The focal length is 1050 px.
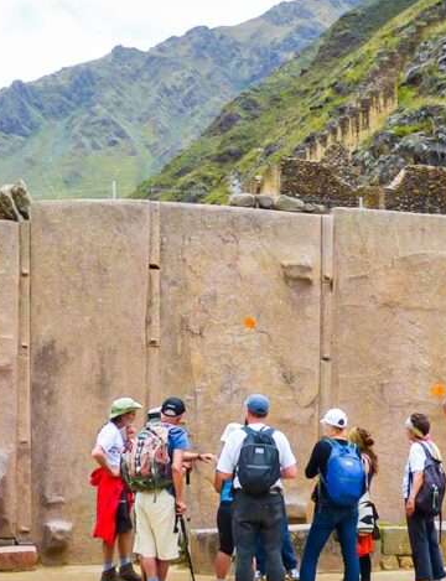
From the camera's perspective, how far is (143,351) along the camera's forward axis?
10.7 m

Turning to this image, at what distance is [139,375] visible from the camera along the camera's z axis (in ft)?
34.9

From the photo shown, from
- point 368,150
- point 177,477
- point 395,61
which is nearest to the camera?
point 177,477

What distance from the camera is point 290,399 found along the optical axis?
11.1m

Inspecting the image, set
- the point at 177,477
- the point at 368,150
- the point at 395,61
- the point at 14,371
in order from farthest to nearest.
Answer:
1. the point at 395,61
2. the point at 368,150
3. the point at 14,371
4. the point at 177,477

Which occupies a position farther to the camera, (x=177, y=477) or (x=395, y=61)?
(x=395, y=61)

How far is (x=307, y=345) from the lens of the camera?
11283 millimetres

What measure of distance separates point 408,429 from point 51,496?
357 centimetres

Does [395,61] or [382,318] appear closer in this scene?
[382,318]

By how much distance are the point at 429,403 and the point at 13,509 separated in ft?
15.2

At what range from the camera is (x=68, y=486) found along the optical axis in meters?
10.3

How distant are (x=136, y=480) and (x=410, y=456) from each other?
2498 mm

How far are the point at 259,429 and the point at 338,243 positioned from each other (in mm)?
4205

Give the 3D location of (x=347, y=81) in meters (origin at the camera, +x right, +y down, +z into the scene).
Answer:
(8.51, -14.31, 71.63)

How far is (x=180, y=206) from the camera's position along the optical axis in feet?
35.9

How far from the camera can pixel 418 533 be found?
352 inches

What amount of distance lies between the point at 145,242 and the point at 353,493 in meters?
3.97

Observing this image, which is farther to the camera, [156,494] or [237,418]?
[237,418]

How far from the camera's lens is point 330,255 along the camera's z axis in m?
11.5

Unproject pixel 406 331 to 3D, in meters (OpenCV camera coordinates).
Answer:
(2.04, 0.45, 11.65)

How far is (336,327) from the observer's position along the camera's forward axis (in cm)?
1146

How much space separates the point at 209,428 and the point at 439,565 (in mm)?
2786

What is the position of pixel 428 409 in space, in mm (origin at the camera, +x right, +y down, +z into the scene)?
(2275, 1319, 11689)
